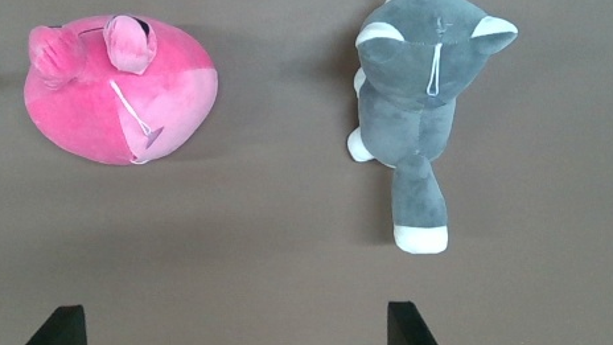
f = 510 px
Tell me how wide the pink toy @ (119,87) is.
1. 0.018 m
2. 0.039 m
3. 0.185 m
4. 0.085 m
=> 3
